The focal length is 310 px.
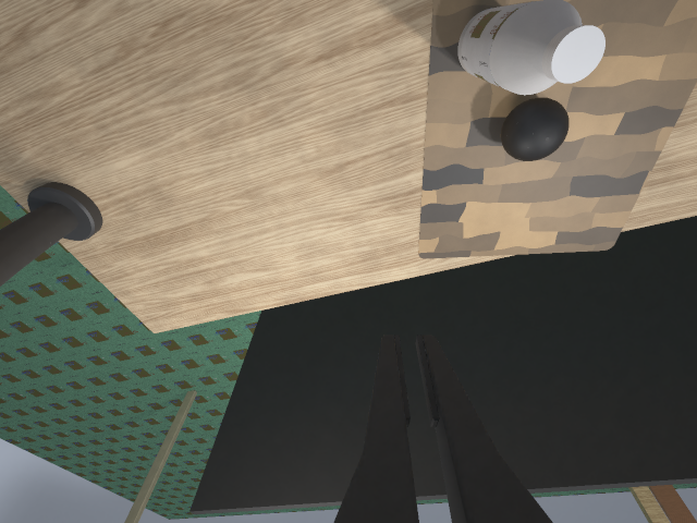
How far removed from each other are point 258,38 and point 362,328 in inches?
28.19

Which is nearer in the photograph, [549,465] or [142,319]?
[549,465]

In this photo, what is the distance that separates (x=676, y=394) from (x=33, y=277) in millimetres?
2661

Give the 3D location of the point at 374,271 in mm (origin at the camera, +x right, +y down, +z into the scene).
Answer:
(43, 18, 529)

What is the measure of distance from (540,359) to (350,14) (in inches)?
27.80

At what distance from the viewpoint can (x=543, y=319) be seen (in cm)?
73.4

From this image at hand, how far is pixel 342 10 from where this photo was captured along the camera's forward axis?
0.324 metres

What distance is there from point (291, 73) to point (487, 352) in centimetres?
67.4

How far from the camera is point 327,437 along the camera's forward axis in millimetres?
678

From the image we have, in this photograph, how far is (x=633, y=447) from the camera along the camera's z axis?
507mm

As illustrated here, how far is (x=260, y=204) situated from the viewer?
46.1 cm

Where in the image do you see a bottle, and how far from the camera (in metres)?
(530, 46), 0.214 metres

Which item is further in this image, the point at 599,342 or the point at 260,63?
the point at 599,342

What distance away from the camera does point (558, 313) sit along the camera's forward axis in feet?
2.413

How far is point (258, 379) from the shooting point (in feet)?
2.839

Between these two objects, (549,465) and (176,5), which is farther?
(549,465)

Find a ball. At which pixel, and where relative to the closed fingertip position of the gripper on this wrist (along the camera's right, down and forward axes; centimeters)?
[535,129], offset (17.3, -16.7, 21.0)

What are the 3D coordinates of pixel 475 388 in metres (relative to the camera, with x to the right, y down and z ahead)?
(0.269, 0.269, 0.660)

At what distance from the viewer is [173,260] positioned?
0.532 metres
